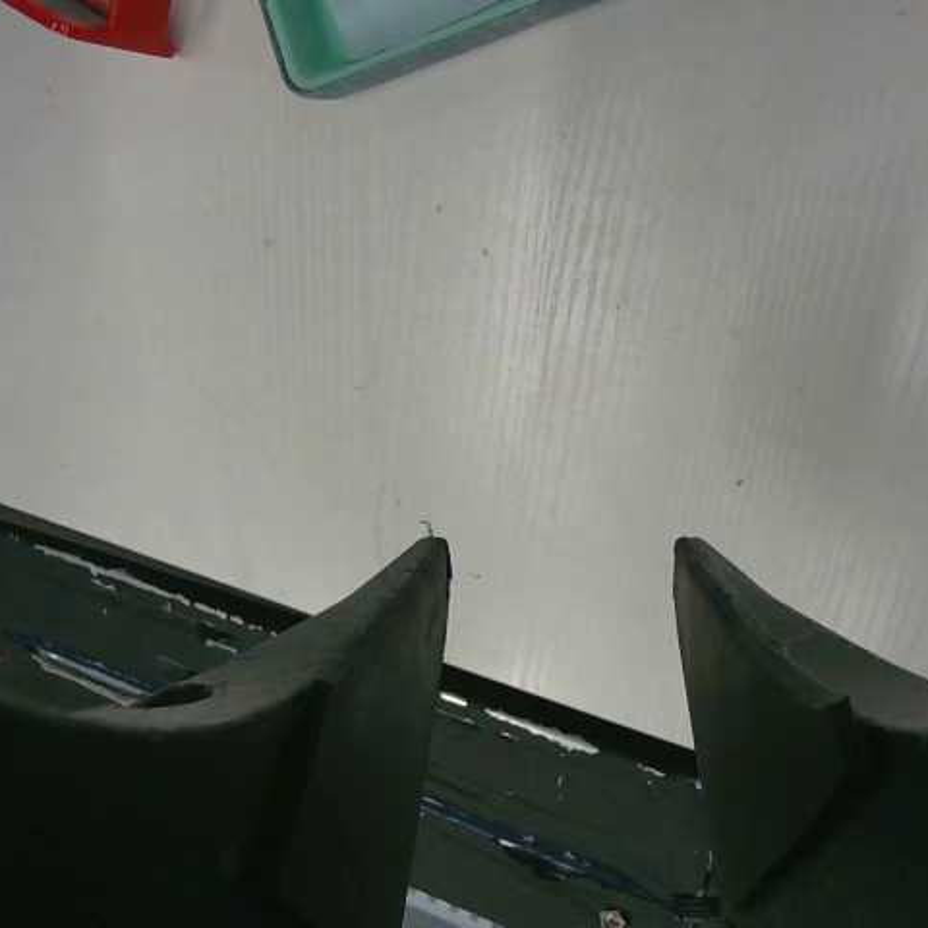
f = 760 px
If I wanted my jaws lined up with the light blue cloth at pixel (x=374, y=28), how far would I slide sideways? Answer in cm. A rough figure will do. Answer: left by 6 centimetres
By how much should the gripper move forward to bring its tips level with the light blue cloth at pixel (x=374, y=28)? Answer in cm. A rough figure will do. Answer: 16 centimetres
